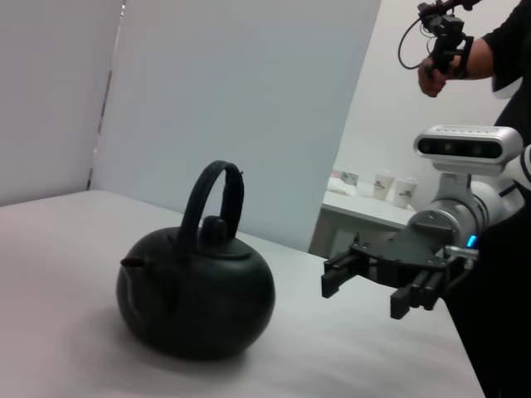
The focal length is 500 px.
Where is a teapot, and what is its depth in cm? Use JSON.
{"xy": [196, 288], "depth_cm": 37.5}
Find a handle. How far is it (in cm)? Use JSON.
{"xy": [233, 192], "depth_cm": 45.3}
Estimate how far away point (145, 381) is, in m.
0.36
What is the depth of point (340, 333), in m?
0.54
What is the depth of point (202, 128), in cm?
84.5
